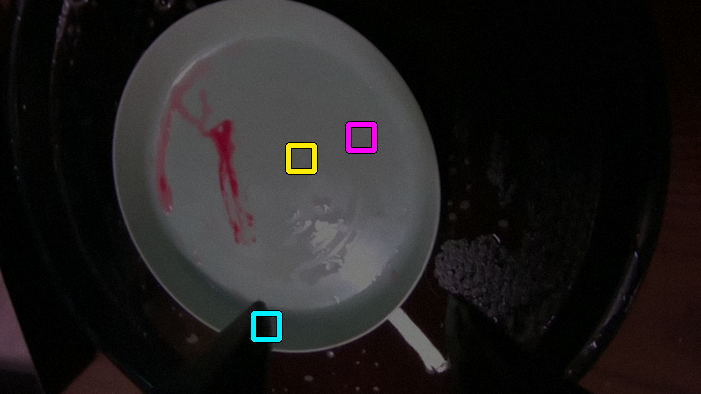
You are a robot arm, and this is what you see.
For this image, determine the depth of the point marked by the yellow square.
192mm.
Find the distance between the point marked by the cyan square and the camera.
95mm.
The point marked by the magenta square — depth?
180mm.
